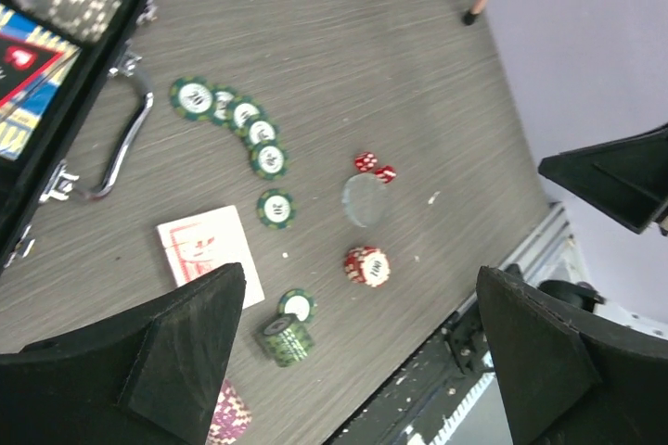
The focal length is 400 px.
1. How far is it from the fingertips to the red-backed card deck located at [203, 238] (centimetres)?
Right now, the red-backed card deck located at [203, 238] is 23.0 centimeters from the gripper tips.
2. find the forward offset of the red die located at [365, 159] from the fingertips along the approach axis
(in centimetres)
Along where the gripper points, the separation between its tips and the red die located at [365, 159] is 27.1 centimeters.
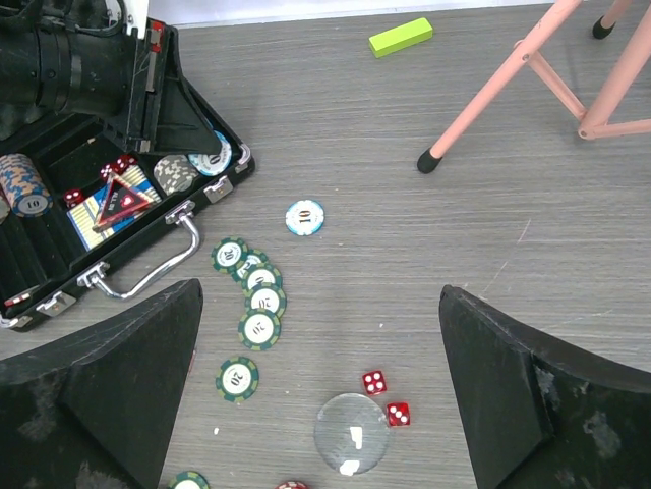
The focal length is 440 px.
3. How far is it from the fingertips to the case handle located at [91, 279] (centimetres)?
Right now, the case handle located at [91, 279] is 36.1 centimeters from the gripper tips.
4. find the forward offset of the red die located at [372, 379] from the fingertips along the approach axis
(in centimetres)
Along where the gripper points, the separation between its tips and the red die located at [372, 379] is 6.9 centimeters.
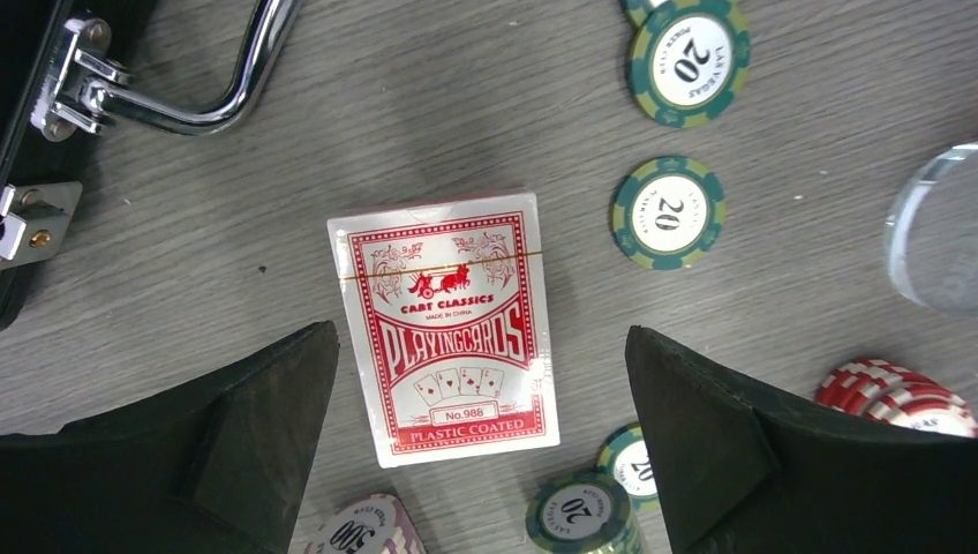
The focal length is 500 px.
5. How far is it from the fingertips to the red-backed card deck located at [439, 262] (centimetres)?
Right now, the red-backed card deck located at [439, 262] is 2.8 centimeters from the gripper tips.
